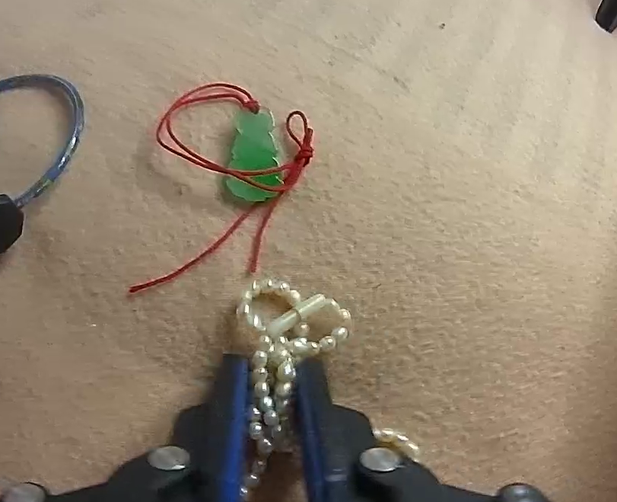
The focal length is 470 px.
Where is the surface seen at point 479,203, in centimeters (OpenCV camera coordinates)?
(5.8, -1.6, 15.0)

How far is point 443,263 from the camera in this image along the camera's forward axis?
14.0cm

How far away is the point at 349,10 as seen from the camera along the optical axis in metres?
0.18

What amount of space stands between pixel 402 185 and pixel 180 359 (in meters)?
0.09

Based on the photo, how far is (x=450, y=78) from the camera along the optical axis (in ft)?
0.56

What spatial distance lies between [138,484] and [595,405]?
5.42 inches

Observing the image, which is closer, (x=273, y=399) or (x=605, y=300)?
(x=273, y=399)

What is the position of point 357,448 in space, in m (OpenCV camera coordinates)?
(0.010, 0.038, 0.084)

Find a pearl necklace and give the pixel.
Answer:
(286,349)

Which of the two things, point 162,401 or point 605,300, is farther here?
point 605,300

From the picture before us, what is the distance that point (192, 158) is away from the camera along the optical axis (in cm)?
13.6

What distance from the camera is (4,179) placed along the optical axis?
13.4 centimetres

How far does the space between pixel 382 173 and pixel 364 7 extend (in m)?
0.09

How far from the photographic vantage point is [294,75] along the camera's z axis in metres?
0.16

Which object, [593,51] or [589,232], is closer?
[589,232]

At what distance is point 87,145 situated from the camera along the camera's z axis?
0.466ft

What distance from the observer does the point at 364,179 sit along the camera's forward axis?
0.15 m

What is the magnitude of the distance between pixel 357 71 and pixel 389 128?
2.7cm
